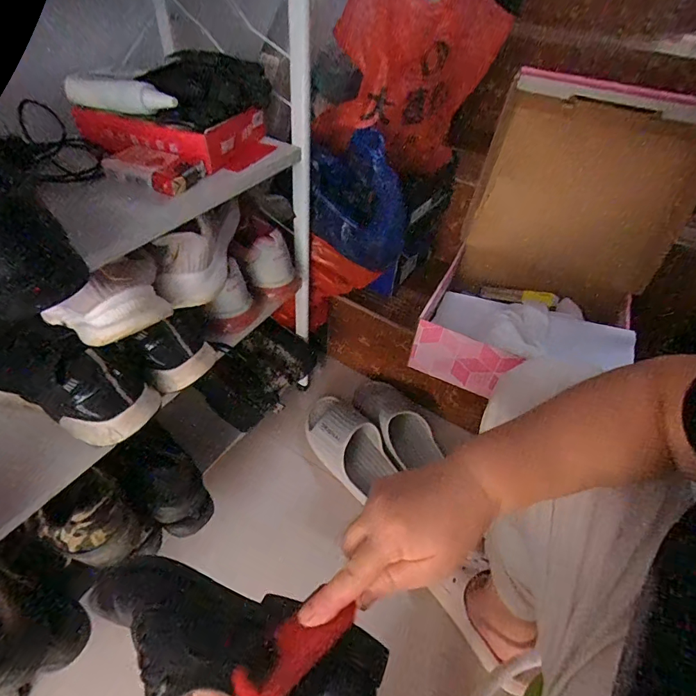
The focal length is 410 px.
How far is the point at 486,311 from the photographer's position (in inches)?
26.51

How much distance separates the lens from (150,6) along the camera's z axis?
0.505 m

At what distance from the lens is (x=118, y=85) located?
0.422 meters

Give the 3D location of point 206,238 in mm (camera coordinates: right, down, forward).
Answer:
(-158, -122, 462)

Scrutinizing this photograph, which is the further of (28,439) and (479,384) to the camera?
(479,384)

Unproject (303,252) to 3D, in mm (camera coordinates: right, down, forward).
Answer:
(-67, -144, 625)

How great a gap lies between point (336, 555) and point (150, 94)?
26.51 inches

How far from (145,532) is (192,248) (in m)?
0.380

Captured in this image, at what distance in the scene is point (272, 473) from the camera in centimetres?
73.8

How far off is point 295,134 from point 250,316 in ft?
0.802

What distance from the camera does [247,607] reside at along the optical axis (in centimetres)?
30.4

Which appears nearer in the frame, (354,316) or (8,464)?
(8,464)

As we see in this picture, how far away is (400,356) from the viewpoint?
2.713 feet

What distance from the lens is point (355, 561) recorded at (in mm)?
264

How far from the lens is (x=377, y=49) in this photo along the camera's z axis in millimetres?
499

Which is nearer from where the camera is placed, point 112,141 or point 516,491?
point 516,491

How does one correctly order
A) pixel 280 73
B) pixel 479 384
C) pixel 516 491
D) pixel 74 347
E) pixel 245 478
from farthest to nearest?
1. pixel 245 478
2. pixel 479 384
3. pixel 280 73
4. pixel 74 347
5. pixel 516 491

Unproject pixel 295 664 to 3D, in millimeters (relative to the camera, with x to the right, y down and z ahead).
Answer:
(-31, 184, 239)

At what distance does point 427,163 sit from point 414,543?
1.824ft

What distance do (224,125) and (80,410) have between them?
33.8cm

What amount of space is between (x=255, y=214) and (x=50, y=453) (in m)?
0.389

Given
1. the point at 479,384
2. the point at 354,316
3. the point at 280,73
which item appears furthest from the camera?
the point at 354,316

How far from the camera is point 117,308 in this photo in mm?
397
